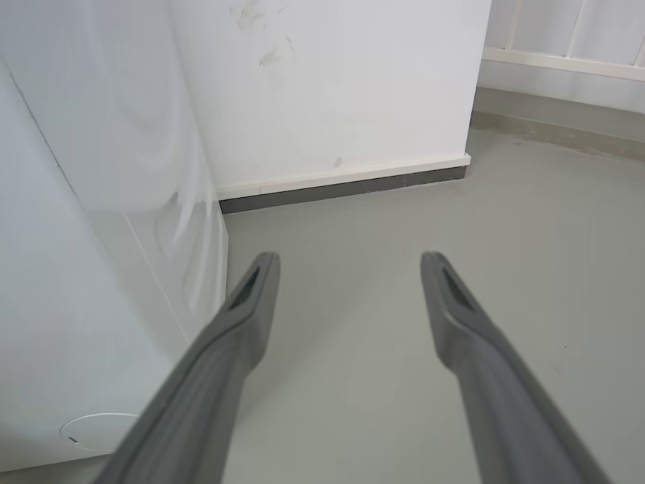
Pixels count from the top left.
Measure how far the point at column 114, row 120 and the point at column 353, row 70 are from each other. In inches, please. around 23.6 in
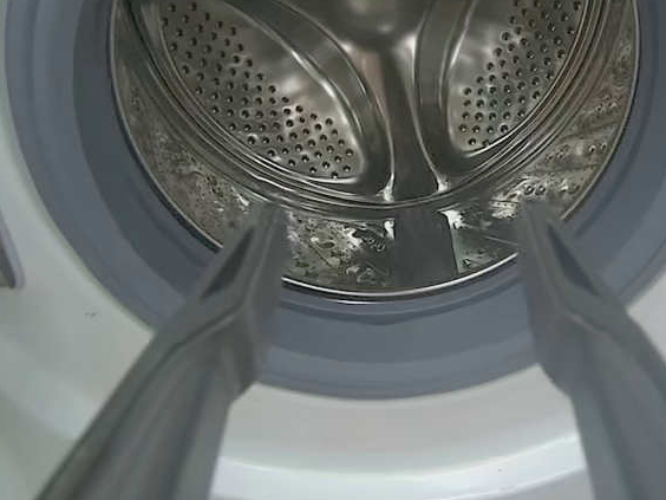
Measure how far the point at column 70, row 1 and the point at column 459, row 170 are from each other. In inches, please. around 20.9 in
